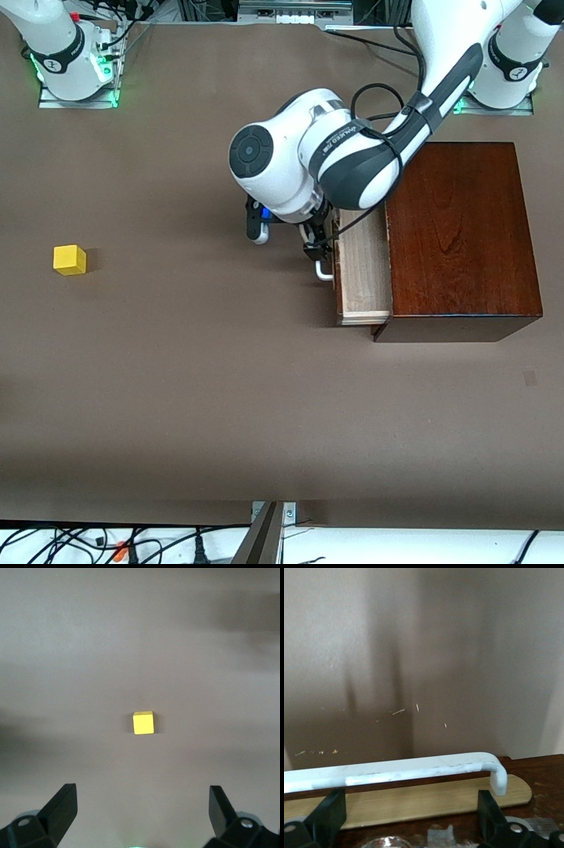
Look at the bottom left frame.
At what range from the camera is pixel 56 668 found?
0.619 metres

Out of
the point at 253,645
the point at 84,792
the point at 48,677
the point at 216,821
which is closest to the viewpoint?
the point at 216,821

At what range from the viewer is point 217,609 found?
0.553 meters

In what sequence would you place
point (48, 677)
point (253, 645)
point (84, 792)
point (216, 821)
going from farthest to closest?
point (84, 792), point (48, 677), point (253, 645), point (216, 821)

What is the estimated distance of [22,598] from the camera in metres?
0.593

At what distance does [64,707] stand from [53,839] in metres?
0.540

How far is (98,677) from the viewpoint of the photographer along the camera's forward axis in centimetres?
61.4

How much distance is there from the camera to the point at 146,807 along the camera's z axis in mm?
673

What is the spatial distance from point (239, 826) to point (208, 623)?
1.809 ft

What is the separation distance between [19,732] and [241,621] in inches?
26.33

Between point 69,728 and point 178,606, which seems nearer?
point 178,606

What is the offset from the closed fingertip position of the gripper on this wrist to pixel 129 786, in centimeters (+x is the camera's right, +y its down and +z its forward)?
(-3.5, 17.0, 50.1)

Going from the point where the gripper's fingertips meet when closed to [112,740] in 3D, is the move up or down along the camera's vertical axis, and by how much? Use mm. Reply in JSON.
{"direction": "down", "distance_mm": 32}

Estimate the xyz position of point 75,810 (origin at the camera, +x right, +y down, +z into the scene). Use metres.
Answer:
(-0.045, 0.071, 0.159)

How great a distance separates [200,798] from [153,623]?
51.3 cm

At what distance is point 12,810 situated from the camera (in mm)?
713

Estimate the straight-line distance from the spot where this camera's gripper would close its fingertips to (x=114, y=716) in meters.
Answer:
0.473

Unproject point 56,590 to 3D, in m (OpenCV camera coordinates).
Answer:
(-0.209, -0.295, 0.582)

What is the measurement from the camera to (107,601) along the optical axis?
57.6 cm

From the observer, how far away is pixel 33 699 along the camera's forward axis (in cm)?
64.1

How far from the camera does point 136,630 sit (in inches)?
22.92

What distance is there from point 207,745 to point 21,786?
1.834 feet

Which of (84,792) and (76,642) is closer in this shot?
(76,642)

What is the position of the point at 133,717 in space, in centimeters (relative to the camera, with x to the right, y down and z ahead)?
(-1.6, 2.4, 56.8)

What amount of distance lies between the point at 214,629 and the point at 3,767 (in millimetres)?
708

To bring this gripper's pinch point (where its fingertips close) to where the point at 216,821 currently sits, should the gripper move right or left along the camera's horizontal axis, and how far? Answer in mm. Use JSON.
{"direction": "right", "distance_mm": 42}
